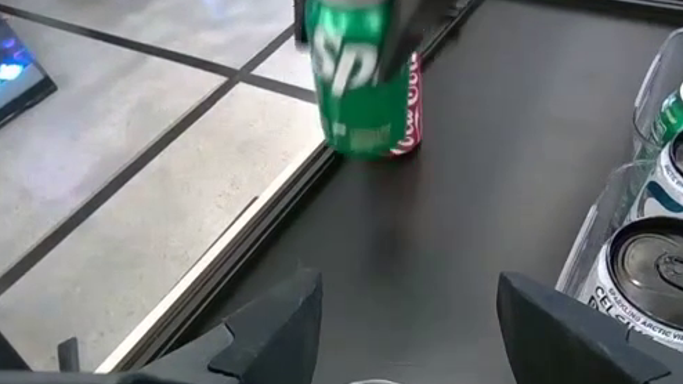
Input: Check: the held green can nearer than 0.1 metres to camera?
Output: no
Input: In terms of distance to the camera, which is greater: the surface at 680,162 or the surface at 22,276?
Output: the surface at 22,276
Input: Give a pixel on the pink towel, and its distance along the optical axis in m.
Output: I can't see the pink towel here.
